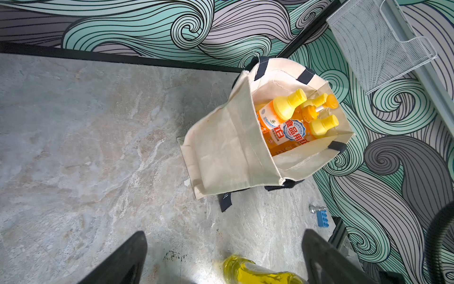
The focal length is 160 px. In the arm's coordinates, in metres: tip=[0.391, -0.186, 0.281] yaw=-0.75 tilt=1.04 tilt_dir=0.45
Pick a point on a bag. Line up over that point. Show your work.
Bag: pixel (229, 161)
Spot straight below the gripper: (147, 231)
Error right in the image ~ 0.085 m
Error up in the image ~ 0.101 m
Image right, in the arm's axes = (cos(yaw), sin(yaw)) = (cos(-0.75), sin(-0.75)) = (0.732, -0.682)
Image up, in the arm's axes = (-sin(yaw), cos(yaw)) = (0.682, 0.732)
Move = error right * image right + error up * image up = 0.085 * (0.732, -0.682) + 0.101 * (0.682, 0.732) = (0.131, 0.016) m
New position = tip + move = (0.391, -0.186) + (0.131, 0.016) = (0.522, -0.170) m
Distance to move = sqrt(0.131**2 + 0.016**2) = 0.132 m
Lined up already (within 0.02 m)? 0.132 >= 0.02, so no
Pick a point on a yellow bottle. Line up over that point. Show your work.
Yellow bottle: pixel (275, 113)
Spot straight below the gripper: (147, 231)
Error right in the image ~ 0.191 m
Error up in the image ~ 0.219 m
Image right, in the arm's axes = (cos(yaw), sin(yaw)) = (cos(-0.75), sin(-0.75)) = (0.732, -0.682)
Image up, in the arm's axes = (-sin(yaw), cos(yaw)) = (0.682, 0.732)
Move = error right * image right + error up * image up = 0.191 * (0.732, -0.682) + 0.219 * (0.682, 0.732) = (0.289, 0.030) m
New position = tip + move = (0.391, -0.186) + (0.289, 0.030) = (0.680, -0.156) m
Distance to move = sqrt(0.289**2 + 0.030**2) = 0.291 m
Lined up already (within 0.02 m)? 0.291 >= 0.02, so no
